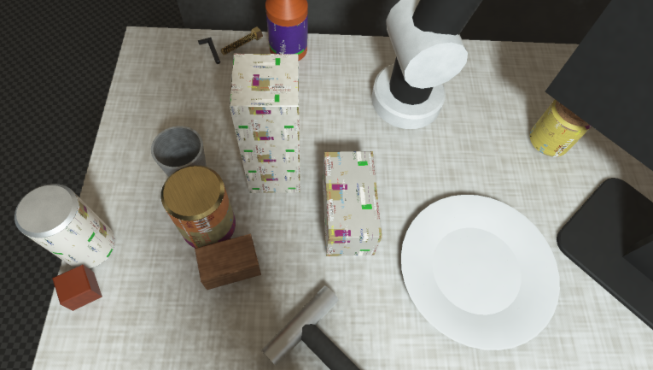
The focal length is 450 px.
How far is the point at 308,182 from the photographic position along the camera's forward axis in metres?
0.677

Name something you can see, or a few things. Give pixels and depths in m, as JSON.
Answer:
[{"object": "bottle", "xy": [287, 20], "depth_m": 0.700}, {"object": "bolt", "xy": [243, 41], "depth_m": 0.784}, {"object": "cup", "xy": [177, 149], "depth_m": 0.634}, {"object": "jar", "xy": [557, 131], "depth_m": 0.663}]

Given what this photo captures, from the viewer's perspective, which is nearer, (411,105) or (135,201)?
(135,201)

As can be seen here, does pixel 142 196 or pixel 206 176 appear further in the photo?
pixel 142 196

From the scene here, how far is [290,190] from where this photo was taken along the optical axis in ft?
2.166

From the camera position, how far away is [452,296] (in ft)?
1.978

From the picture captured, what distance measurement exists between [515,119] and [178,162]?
539mm

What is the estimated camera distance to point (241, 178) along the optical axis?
2.215 ft

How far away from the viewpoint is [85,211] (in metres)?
0.536

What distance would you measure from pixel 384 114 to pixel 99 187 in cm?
43.8

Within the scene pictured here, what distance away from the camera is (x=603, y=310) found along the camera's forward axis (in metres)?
0.607

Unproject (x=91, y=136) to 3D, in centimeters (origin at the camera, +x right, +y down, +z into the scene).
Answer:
(-80.5, -16.7, 157.5)

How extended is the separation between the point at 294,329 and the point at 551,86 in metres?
0.450

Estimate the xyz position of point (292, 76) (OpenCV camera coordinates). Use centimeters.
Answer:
(-3.8, -12.0, 50.5)

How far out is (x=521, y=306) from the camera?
597mm

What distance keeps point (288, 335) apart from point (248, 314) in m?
0.065

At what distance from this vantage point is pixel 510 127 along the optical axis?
740mm

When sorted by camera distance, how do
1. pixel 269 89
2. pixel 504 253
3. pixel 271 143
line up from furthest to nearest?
pixel 504 253, pixel 271 143, pixel 269 89
